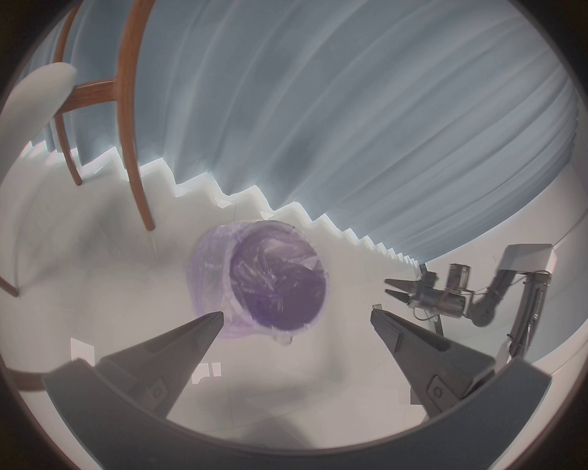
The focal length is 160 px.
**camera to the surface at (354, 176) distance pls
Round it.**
0.58 m

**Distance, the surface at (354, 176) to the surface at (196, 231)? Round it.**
0.61 m

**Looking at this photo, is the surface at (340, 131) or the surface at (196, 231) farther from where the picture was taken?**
the surface at (196, 231)

